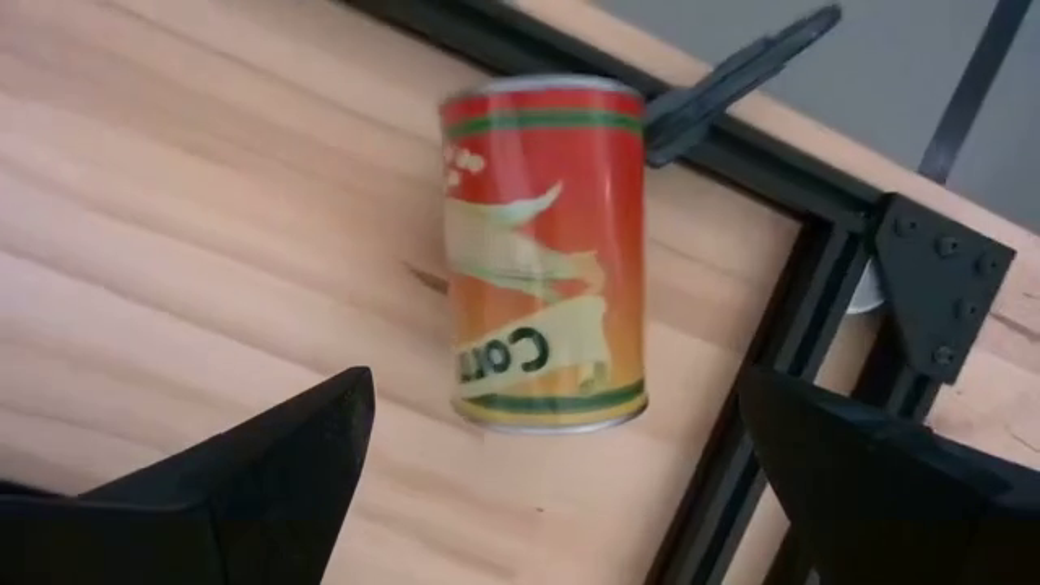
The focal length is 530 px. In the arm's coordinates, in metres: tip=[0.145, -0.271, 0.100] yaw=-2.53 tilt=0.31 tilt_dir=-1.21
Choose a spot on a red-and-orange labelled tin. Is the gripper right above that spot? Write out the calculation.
Red-and-orange labelled tin: pixel (545, 257)
Where the gripper would land: (543, 357)
Offset right in the picture ≈ 0.000 m
Offset up in the picture ≈ 0.027 m
Picture right, in the arm's axes = (cos(yaw), sin(yaw)) = (cos(-2.53), sin(-2.53)) = (-0.819, -0.574)
Picture up, in the arm's axes = (-sin(yaw), cos(yaw)) = (0.574, -0.819)
Move = offset right × picture right + offset up × picture up = 0.000 × (-0.819, -0.574) + 0.027 × (0.574, -0.819) = (0.015, -0.022) m
New position = tip + move = (0.145, -0.271) + (0.015, -0.022) = (0.160, -0.293) m
Length of the move = √(0.015² + (-0.022)²) = 0.027 m
Lined up (within 0.02 m)? 0.027 ≥ 0.02, so no
